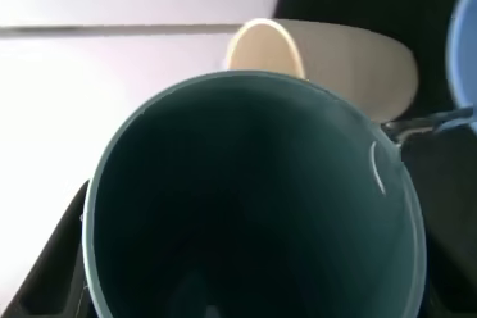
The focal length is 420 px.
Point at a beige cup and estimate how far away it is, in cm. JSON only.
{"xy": [353, 60], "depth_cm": 22.2}
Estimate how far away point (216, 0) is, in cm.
35.0
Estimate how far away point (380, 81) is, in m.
0.235
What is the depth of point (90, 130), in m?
0.387
